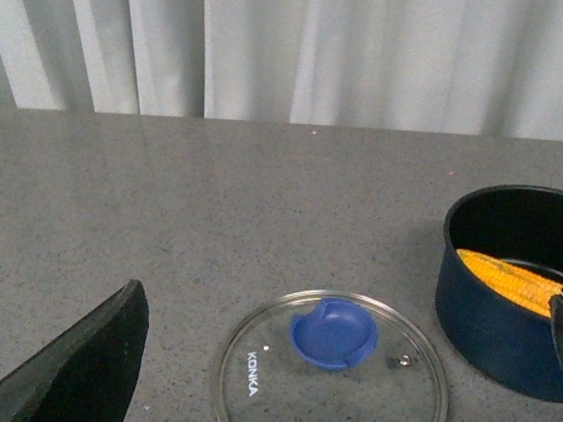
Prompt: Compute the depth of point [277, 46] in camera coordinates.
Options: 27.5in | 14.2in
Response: 27.5in

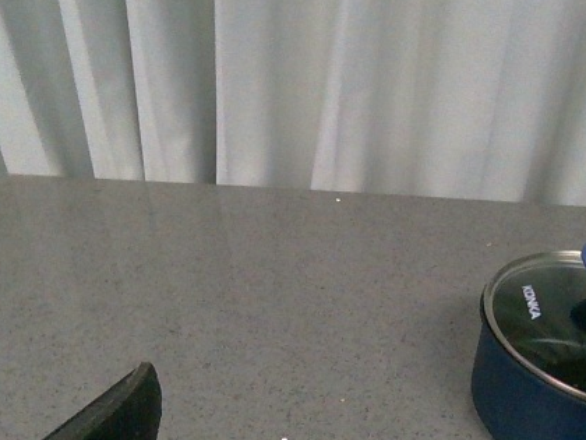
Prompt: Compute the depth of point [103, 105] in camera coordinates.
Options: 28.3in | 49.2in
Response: 28.3in

